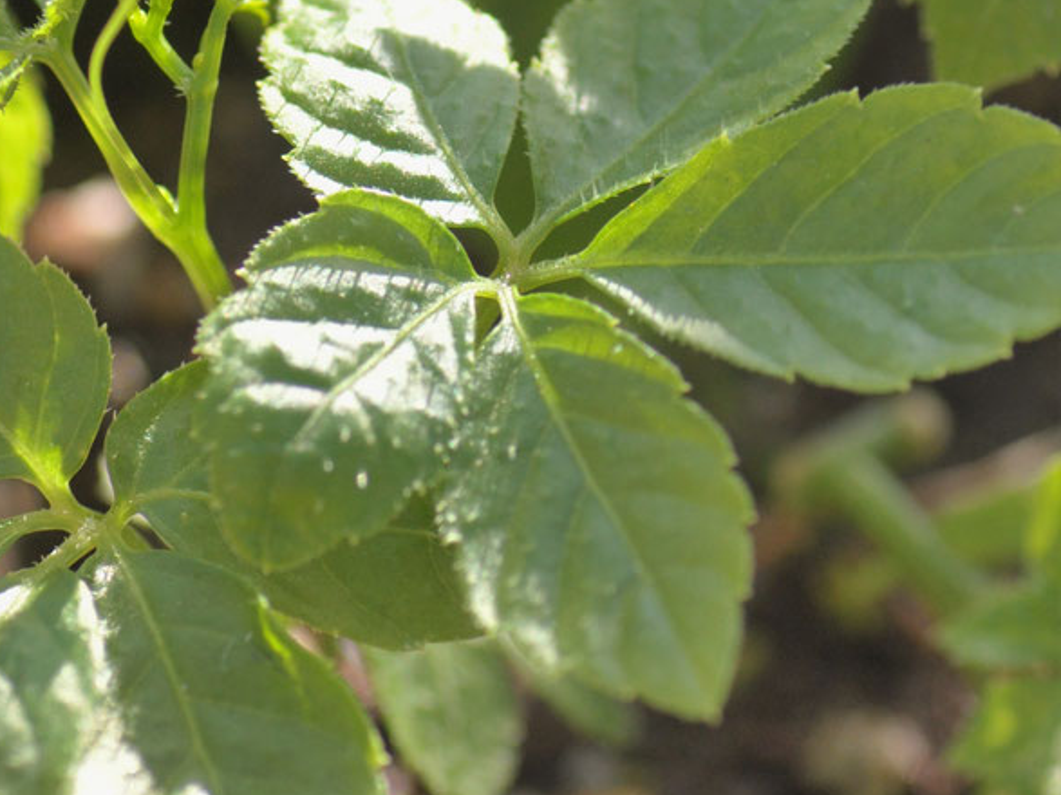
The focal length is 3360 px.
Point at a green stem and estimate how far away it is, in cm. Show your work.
Location: (881, 495)
Edges: (830, 423), (967, 602)
Size in pixels = sqrt((967 - 830)^2 + (602 - 423)^2) = 225 px
True size ≈ 1.9 cm
Distance from the camera = focal length * true size / size in pixels = 3360 * 1.9 / 225 = 28.4 cm
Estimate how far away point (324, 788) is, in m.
0.20
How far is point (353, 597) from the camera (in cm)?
20.3
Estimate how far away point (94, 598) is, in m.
0.20
